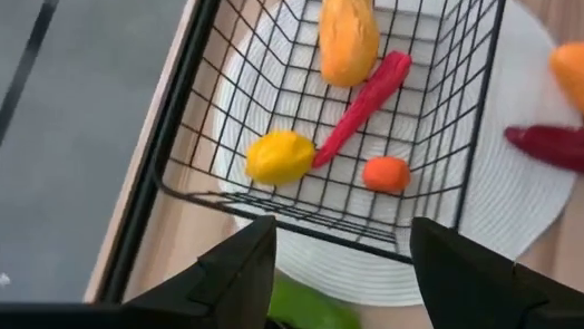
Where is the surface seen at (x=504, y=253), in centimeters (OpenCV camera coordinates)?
(19.5, 8.2, 31.6)

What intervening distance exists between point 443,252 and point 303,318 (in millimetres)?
262

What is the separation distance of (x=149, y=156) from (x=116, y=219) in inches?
2.96

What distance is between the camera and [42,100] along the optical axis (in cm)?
154.3

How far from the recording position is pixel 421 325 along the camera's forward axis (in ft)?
1.05

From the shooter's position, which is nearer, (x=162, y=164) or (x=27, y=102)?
(x=162, y=164)

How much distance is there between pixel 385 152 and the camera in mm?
353

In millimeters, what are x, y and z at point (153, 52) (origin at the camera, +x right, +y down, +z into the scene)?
(-544, -439, 1467)

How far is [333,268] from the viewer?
349 millimetres

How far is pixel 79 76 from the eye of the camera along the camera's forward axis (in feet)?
5.00

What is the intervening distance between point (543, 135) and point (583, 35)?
12.7 centimetres

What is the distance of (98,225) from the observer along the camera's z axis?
137.6 cm

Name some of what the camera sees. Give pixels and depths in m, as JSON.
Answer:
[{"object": "lemon", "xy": [280, 156], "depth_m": 0.340}, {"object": "red pepper", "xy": [362, 104], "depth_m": 0.341}]

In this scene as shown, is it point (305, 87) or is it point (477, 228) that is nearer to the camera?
point (477, 228)

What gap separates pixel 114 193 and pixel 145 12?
738 mm

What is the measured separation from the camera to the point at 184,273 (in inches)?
2.78

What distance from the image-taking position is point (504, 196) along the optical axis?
1.066 feet

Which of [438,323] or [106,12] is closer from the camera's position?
[438,323]
